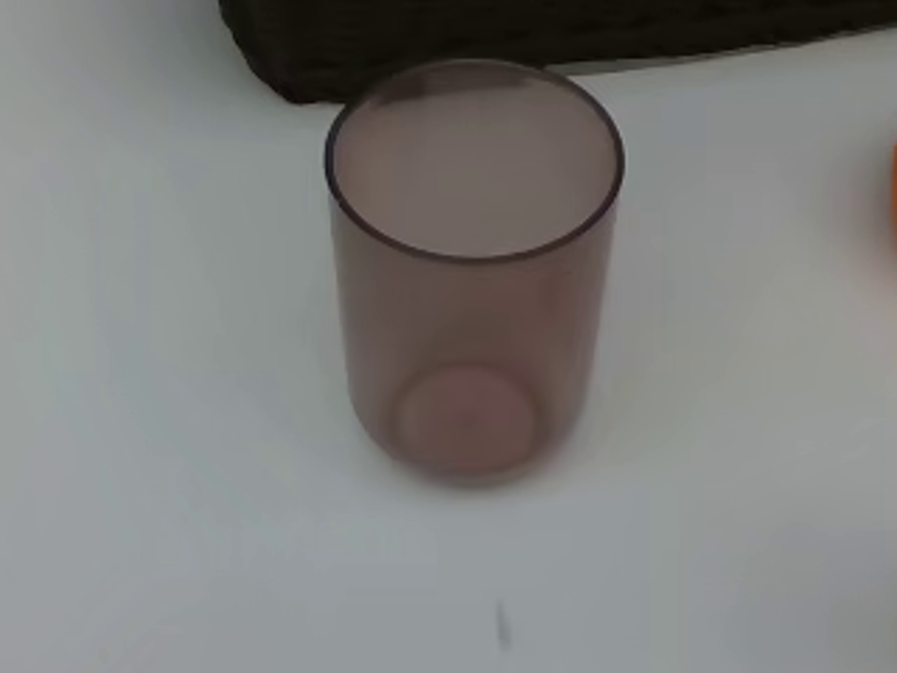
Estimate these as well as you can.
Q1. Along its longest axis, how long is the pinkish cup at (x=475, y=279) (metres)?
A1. 0.112

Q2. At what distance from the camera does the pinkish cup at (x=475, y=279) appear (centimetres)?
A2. 37.8

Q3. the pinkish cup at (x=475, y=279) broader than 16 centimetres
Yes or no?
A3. no

